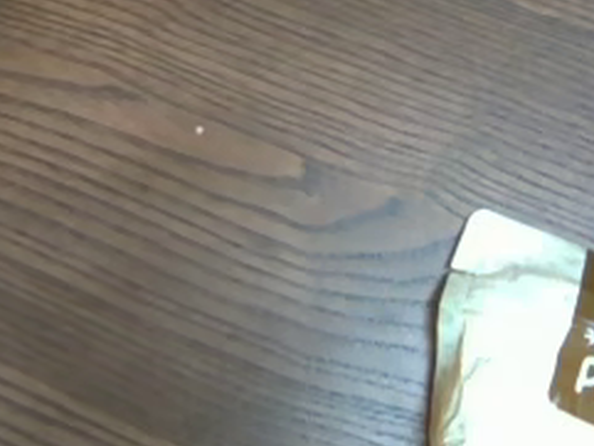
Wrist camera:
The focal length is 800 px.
Query: Using depth, how far is the spot at (351, 65) from the spot at (513, 223)? Measure in meters.
Result: approx. 0.088 m
Query: what depth is the spot at (306, 28) at
Measure in meters.
Result: approx. 0.333 m
Query: What distance is there between the spot at (383, 97) and the spot at (306, 28)? Measure in meters.
Result: approx. 0.042 m
Query: Guess how far the spot at (533, 171) is from the lens. Measure in meters.
Result: approx. 0.330 m
